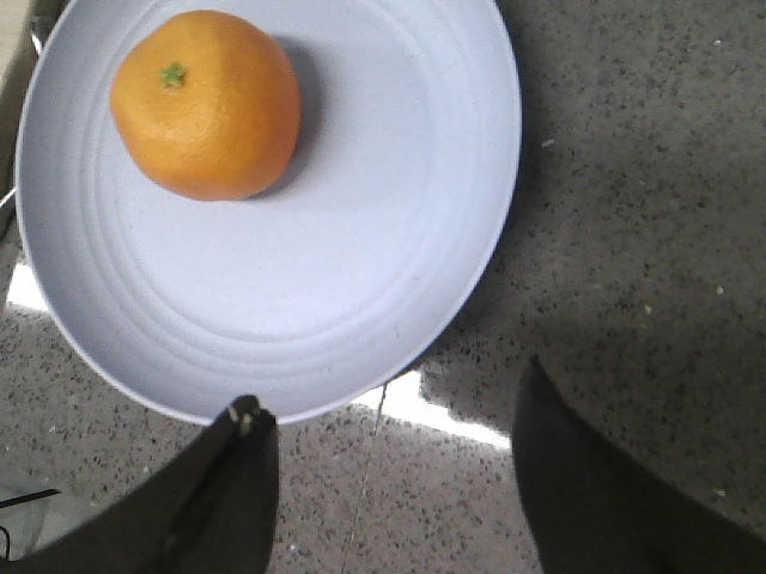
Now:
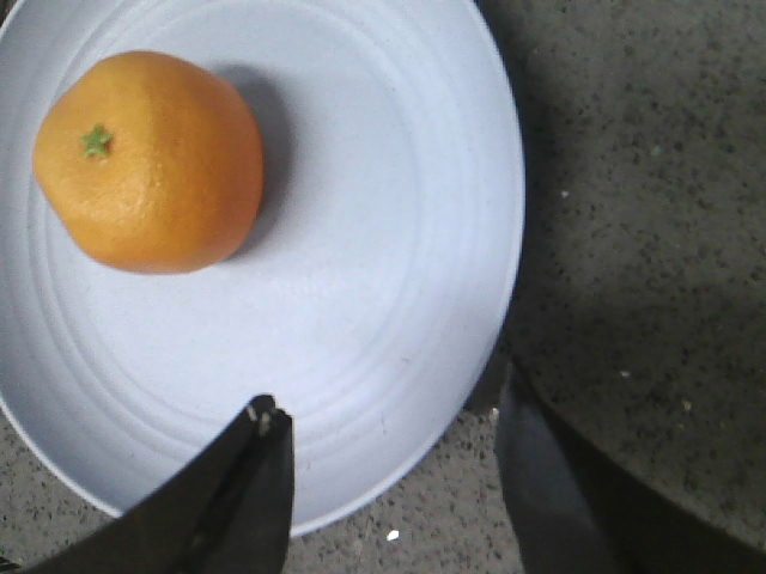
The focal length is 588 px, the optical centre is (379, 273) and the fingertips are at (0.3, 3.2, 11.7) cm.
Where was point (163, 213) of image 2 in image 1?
[226, 134]
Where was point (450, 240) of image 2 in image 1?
[457, 178]
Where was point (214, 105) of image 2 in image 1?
[269, 54]
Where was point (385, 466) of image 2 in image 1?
[395, 359]
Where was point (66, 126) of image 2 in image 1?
[145, 64]
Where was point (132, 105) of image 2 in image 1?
[204, 47]
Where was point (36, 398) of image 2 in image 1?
[83, 316]
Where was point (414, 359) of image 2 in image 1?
[424, 276]
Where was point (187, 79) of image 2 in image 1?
[248, 31]
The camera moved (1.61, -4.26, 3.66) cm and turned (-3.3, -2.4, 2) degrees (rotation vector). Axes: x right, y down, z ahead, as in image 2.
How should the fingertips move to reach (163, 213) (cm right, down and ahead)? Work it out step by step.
In image 1: (226, 134)
Lens distortion: small
With the camera's turn undone = (226, 134) rotated by (3.3, 2.4, -2) degrees = (245, 104)
Shift in y = 104 - 213 = -109 px
Pixels from centre = 104 - 273 = -169 px
Depth = (focal length × move down - pixels from centre × move ahead) / shift = (588 × (-4.26) - (-169) × 3.66) / (-109) = (-2504.88 - (-618.54)) / (-109) = -1886.34 / (-109) = 17.3 cm
Right of the camera = (x - centre x) × depth / focal length = (163 - 379) × 17.3 / 588 = -6.4 cm
Down from the camera = (y - centre y) × depth / focal length = (213 - 273) × 17.3 / 588 = -1.8 cm
Offset = (right, down, depth) - fingertips = (-6.4, -1.8, 17.3) - (0.3, 3.2, 11.7) = (-6.7, -5.0, 5.6) cm
Would the fingertips close on that exact spot? no
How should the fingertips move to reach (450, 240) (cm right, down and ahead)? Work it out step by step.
In image 1: (457, 178)
Lens distortion: small
With the camera's turn undone = (457, 178) rotated by (3.3, 2.4, -2) degrees = (479, 139)
Shift in y = 139 - 240 = -101 px
Pixels from centre = 139 - 273 = -134 px
Depth = (focal length × move down - pixels from centre × move ahead) / shift = (588 × (-4.26) - (-134) × 3.66) / (-101) = (-2504.88 - (-490.44)) / (-101) = -2014.44 / (-101) = 19.9 cm
Right of the camera = (x - centre x) × depth / focal length = (450 - 379) × 19.9 / 588 = 2.4 cm
Down from the camera = (y - centre y) × depth / focal length = (240 - 273) × 19.9 / 588 = -1.1 cm
Offset = (right, down, depth) - fingertips = (2.4, -1.1, 19.9) - (0.3, 3.2, 11.7) = (2.1, -4.3, 8.2) cm
Would the fingertips close on that exact spot? no
